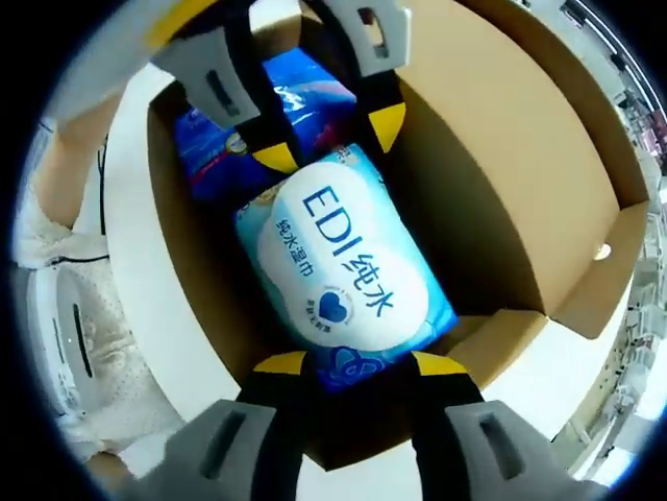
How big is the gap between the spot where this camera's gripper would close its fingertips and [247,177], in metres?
0.134

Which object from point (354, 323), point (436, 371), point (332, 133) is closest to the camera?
point (436, 371)

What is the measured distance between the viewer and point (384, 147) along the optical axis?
0.410 feet

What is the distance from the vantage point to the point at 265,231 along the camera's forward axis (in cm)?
11.4

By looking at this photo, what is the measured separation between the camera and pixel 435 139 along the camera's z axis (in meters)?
0.102

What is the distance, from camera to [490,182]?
0.284 feet

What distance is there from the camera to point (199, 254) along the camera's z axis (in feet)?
0.366

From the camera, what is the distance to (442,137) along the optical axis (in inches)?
3.81

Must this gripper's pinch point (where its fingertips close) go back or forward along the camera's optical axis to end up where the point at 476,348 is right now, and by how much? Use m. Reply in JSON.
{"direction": "back", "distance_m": 0.025}

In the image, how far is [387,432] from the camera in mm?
87

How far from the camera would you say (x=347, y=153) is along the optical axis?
12.7cm

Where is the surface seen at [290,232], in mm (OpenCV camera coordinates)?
(-32, -11, 112)

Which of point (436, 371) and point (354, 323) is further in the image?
point (354, 323)

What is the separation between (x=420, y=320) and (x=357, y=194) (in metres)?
0.077

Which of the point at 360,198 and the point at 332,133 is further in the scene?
the point at 332,133

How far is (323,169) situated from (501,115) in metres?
0.112

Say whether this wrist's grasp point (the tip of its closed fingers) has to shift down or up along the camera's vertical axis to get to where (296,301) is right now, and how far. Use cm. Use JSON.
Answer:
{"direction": "up", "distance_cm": 3.1}

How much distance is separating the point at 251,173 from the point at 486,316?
18.6 centimetres

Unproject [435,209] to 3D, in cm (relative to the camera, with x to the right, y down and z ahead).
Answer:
(5.8, -3.1, 14.1)

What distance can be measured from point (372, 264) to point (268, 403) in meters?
0.080

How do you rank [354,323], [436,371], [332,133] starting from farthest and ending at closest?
[332,133]
[354,323]
[436,371]

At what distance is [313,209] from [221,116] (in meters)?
0.071

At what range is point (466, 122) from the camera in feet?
0.285

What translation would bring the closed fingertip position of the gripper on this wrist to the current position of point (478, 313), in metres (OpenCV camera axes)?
(0.088, -0.009, 0.018)

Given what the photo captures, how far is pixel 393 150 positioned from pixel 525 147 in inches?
3.68

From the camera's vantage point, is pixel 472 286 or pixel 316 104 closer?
pixel 316 104

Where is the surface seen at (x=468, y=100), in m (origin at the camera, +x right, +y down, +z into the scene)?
(0.065, -0.085, 0.086)
